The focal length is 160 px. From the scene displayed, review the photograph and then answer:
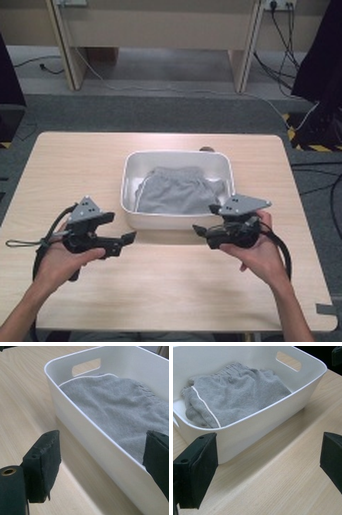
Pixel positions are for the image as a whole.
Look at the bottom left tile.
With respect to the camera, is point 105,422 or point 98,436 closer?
point 98,436

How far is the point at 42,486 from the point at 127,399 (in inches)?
9.11

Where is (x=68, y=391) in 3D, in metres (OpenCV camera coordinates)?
(-0.026, -0.062, 0.246)

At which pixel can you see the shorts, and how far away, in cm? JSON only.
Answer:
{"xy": [123, 409], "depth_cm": 26.6}

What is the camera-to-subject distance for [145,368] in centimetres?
30.5

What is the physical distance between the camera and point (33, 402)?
325 mm

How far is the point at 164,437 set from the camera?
0.086m

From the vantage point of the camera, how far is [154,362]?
28.6cm

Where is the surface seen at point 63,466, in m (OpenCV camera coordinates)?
(-0.032, 0.055, 0.234)

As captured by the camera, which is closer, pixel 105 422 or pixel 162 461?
pixel 162 461

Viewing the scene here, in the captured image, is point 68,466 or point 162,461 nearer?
point 162,461

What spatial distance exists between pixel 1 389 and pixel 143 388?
304mm

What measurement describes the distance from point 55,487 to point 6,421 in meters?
0.158

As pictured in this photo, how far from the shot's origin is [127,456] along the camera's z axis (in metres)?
0.140

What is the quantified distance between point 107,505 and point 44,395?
0.253 m

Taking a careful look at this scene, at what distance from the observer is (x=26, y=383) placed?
36.8 cm

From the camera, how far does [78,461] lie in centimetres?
24.1

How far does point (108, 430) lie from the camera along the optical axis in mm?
251
